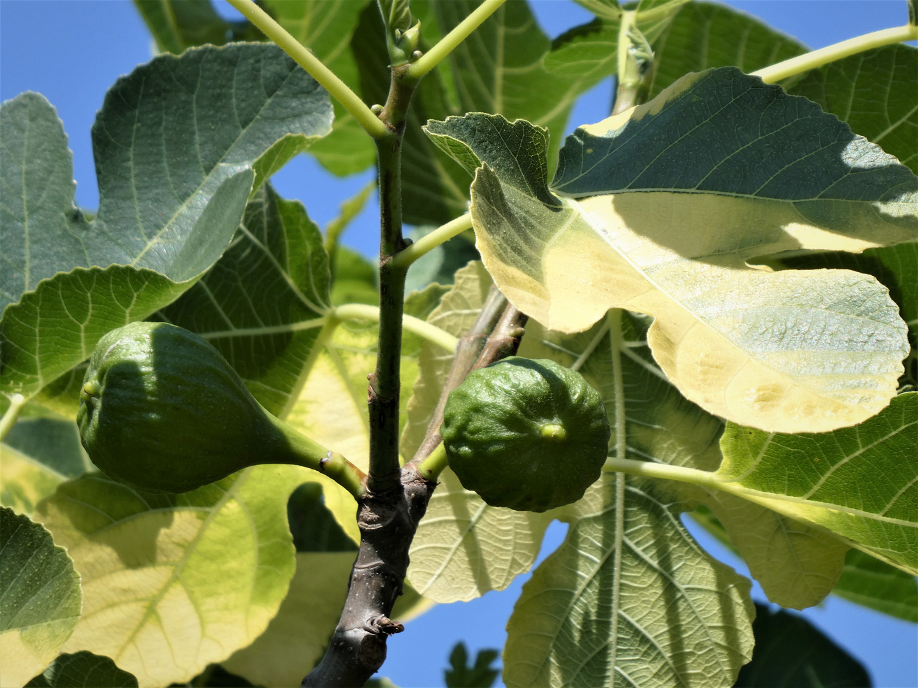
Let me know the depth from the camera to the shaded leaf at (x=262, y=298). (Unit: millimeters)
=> ~394 millimeters
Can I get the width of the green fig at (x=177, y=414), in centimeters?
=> ~4.0 centimeters
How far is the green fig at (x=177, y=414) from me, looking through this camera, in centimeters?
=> ~30.3 centimeters
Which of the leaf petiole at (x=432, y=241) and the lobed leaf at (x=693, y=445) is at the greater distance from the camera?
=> the lobed leaf
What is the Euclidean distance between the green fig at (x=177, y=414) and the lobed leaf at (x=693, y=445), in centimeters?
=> ~15.4 centimeters
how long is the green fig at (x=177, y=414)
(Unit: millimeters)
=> ~67 millimeters
